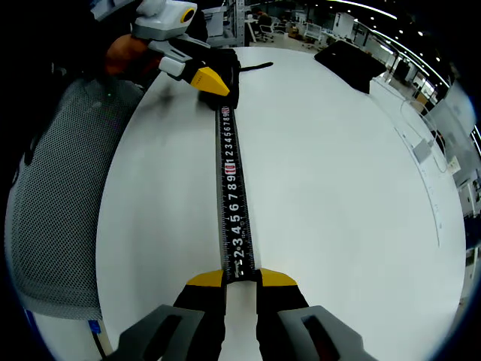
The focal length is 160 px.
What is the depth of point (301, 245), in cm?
13.4
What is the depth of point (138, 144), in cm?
19.4
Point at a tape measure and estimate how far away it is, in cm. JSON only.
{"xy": [239, 268], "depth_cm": 10.6}
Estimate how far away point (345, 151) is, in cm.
17.7
